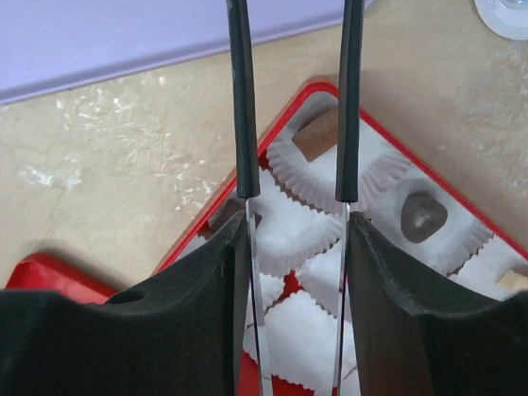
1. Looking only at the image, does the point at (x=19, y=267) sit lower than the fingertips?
Yes
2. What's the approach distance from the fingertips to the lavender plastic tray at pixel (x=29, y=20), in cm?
Roughly 16.0 centimeters
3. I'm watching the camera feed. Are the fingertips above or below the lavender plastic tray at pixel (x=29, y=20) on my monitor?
Below
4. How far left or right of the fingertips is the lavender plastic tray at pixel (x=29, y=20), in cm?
17.5 centimeters to the left
